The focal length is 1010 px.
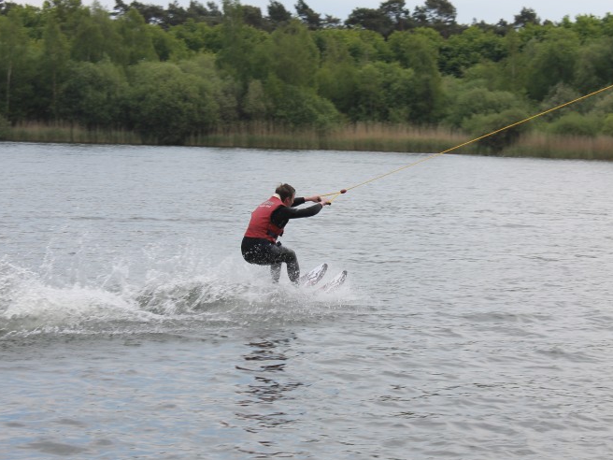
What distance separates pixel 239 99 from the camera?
253 ft

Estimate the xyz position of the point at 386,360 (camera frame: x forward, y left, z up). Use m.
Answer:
(11.80, -0.93, -1.52)

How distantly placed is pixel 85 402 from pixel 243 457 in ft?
6.67

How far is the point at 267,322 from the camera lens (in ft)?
44.9

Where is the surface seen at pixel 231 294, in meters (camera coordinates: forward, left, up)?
(14.69, 1.09, -0.93)

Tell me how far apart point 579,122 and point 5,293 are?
170 feet

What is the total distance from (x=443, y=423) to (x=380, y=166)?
4106cm

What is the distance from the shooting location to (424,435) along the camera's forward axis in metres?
9.30

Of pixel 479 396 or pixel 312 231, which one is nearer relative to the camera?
pixel 479 396

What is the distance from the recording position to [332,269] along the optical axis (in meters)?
18.3

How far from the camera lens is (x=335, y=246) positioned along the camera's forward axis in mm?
22495

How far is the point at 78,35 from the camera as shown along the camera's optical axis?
78.6 meters

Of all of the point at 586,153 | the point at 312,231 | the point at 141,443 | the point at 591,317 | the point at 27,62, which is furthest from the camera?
the point at 27,62

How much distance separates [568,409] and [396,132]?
2136 inches

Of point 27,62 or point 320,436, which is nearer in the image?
point 320,436

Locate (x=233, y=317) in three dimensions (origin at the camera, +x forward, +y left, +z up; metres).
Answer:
(13.82, 1.00, -1.19)

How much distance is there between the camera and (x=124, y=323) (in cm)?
1304

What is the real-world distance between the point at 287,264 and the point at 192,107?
5785 cm

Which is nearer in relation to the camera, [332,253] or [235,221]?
[332,253]

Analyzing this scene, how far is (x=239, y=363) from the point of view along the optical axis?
11.5m

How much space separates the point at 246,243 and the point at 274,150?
5300 cm

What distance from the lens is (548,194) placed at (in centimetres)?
3758

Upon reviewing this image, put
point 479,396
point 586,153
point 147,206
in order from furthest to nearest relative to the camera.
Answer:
point 586,153 → point 147,206 → point 479,396
